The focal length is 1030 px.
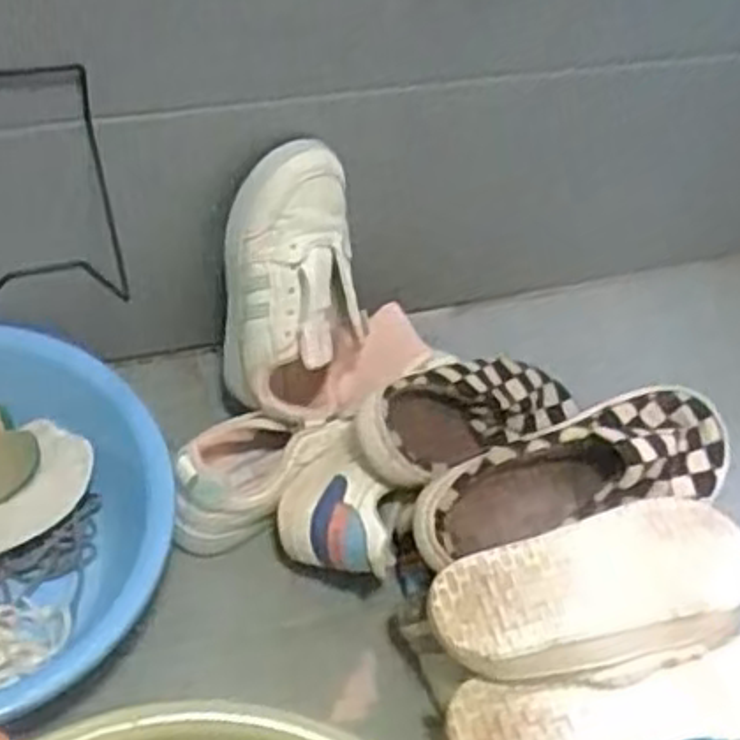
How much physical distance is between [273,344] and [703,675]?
0.385 meters

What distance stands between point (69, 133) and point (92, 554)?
33.8 centimetres

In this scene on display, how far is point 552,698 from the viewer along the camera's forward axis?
2.380 feet

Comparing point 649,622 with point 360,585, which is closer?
point 649,622

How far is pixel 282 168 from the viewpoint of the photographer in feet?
2.607

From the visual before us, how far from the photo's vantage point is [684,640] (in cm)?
73.7

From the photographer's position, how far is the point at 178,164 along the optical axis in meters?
0.789

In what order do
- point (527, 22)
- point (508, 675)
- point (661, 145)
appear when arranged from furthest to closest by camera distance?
point (661, 145) → point (527, 22) → point (508, 675)

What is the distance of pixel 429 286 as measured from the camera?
101.9 cm

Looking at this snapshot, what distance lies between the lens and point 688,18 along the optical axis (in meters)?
0.865

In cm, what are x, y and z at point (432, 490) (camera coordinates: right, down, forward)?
(4.6, 8.9, 78.3)

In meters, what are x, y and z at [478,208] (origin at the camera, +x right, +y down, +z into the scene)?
(0.100, -0.150, 0.958)

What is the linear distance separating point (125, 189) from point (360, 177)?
0.204 meters

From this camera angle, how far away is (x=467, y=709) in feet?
2.386

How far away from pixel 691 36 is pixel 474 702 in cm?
57.0

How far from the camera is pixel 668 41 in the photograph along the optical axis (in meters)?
0.876

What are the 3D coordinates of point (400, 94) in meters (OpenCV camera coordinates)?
(0.025, -0.227, 0.836)

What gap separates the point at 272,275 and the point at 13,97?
238 millimetres

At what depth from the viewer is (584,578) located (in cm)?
74.5

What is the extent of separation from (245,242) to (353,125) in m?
0.133

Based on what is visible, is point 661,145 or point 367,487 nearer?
point 367,487

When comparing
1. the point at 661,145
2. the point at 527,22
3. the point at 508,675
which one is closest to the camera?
the point at 508,675

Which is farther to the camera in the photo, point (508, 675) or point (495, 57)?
point (495, 57)
